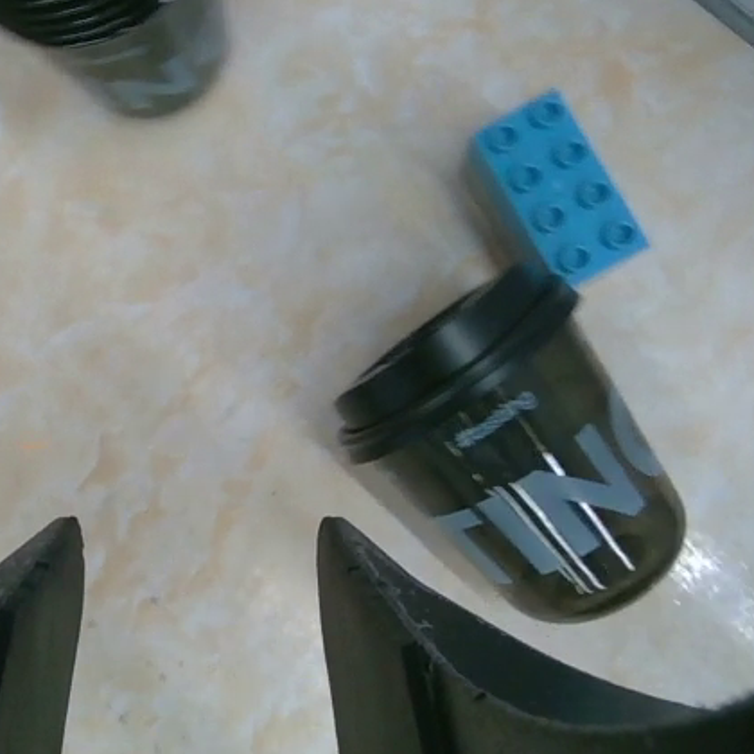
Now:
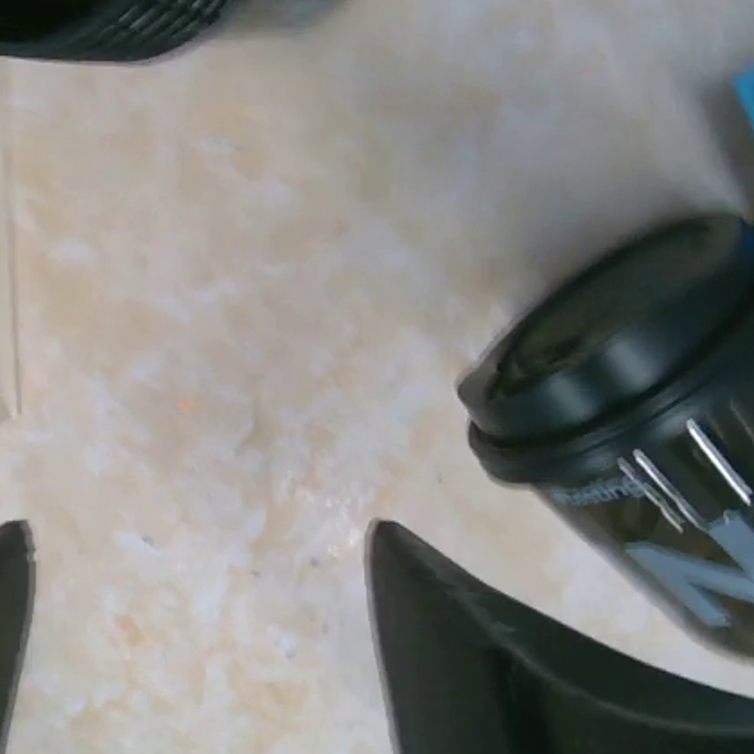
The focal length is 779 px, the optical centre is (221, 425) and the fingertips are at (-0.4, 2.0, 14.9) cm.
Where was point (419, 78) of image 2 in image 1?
[256, 163]
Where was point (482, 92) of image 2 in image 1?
[302, 175]
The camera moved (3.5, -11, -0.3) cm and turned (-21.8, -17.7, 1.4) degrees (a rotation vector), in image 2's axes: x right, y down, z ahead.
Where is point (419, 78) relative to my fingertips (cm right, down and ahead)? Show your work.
Match in image 1: (256, 163)
Lens distortion: small
Corrected for the turn = (256, 163) rotated by (21.8, 17.7, -1.4) degrees = (542, -284)
Shift in y = -284 − 78 = -362 px
Pixels from centre = -284 − 425 = -709 px
Depth = (focal length × move down − pixels from centre × move ahead) ÷ shift = (779 × (-11) − (-709) × (-0.3)) ÷ (-362) = (-8569 − 212.7) ÷ (-362) = -8781.7 ÷ (-362) = 24.3 cm
Right of the camera = (x − centre x) × depth ÷ focal length = (419 − 221) × 24.3 ÷ 779 = 6.2 cm
Down from the camera = (y − centre y) × depth ÷ focal length = (78 − 425) × 24.3 ÷ 779 = -10.8 cm
From the fingertips = (right, down, depth) − fingertips = (6.2, -10.8, 24.3) − (-0.4, 2.0, 14.9) = (6.6, -12.8, 9.4) cm
Between the fingers? no
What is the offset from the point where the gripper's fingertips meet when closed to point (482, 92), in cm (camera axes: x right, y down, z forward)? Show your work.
Match in image 1: (302, 175)
Lens distortion: small
Corrected for the turn = (302, 175) rotated by (21.8, 17.7, -1.4) degrees = (608, -278)
Shift in y = -278 − 92 = -370 px
Pixels from centre = -278 − 425 = -703 px
Depth = (focal length × move down − pixels from centre × move ahead) ÷ shift = (779 × (-11) − (-703) × (-0.3)) ÷ (-370) = (-8569 − 210.9) ÷ (-370) = -8779.9 ÷ (-370) = 23.7 cm
Right of the camera = (x − centre x) × depth ÷ focal length = (482 − 221) × 23.7 ÷ 779 = 7.9 cm
Down from the camera = (y − centre y) × depth ÷ focal length = (92 − 425) × 23.7 ÷ 779 = -10.1 cm
From the fingertips = (right, down, depth) − fingertips = (7.9, -10.1, 23.7) − (-0.4, 2.0, 14.9) = (8.3, -12.1, 8.8) cm
Between the fingers? no
